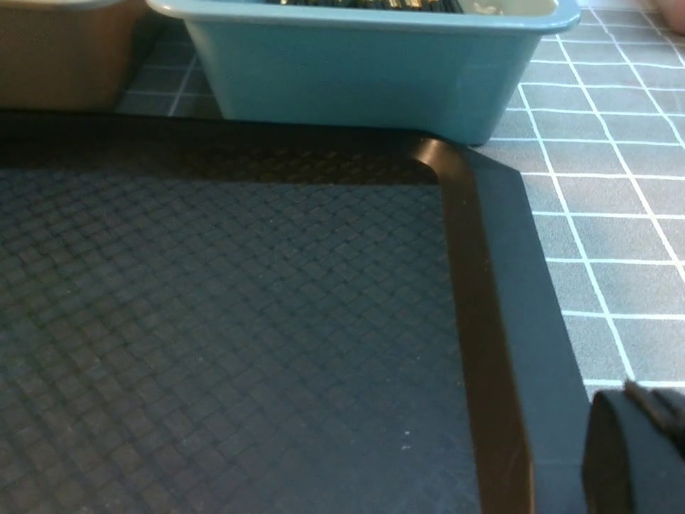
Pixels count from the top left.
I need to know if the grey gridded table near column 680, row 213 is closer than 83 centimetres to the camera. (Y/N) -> Y
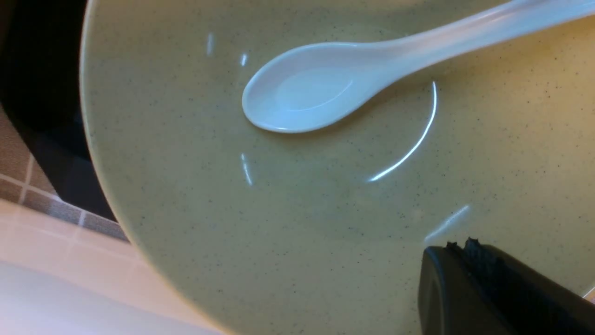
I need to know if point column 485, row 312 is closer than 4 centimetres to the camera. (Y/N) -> N
